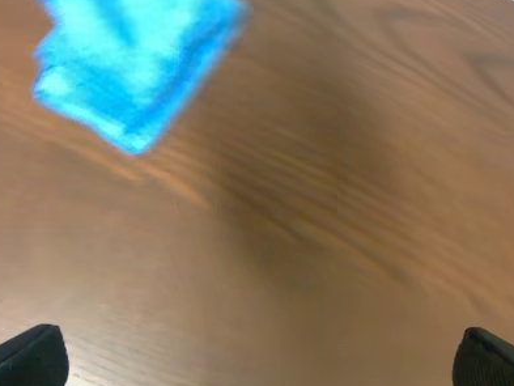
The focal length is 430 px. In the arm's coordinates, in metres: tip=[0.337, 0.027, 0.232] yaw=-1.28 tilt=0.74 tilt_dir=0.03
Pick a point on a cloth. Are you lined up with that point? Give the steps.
Cloth: pixel (147, 16)
Spot straight below the gripper: (181, 319)
Error right in the picture ≈ -0.040 m
Error up in the picture ≈ 0.225 m
Picture right, in the arm's axes = (cos(yaw), sin(yaw)) = (cos(-1.28), sin(-1.28)) = (0.287, -0.958)
Picture up, in the arm's axes = (-sin(yaw), cos(yaw)) = (0.958, 0.287)
Move = error right · picture right + error up · picture up = -0.040 · (0.287, -0.958) + 0.225 · (0.958, 0.287) = (0.204, 0.103) m
Target = tip + move = (0.337, 0.027) + (0.204, 0.103) = (0.541, 0.130) m
Length of the move = √(0.204² + 0.103²) = 0.229 m
Lined up (within 0.02 m)? 0.229 ≥ 0.02, so no
